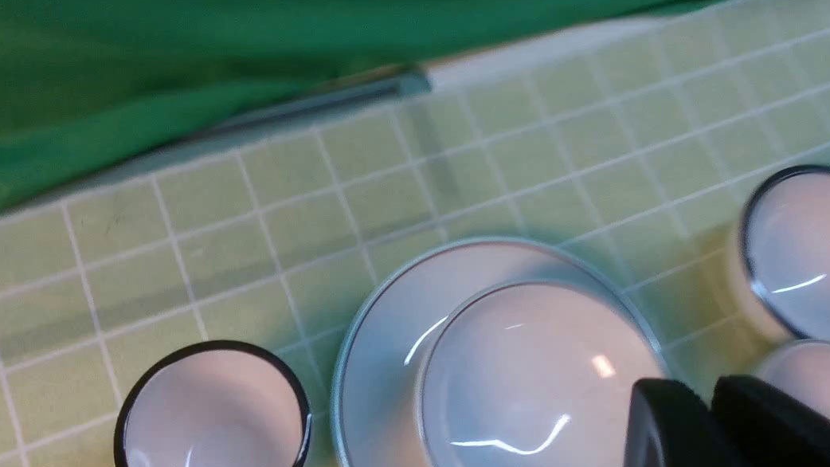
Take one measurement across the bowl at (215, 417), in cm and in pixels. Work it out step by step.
True size ≈ 7.3 cm
Edges: (115, 433), (310, 433)
Size in pixels = 310 − 115 = 195 px
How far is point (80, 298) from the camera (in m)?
0.363
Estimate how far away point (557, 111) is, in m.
0.441
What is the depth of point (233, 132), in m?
0.402
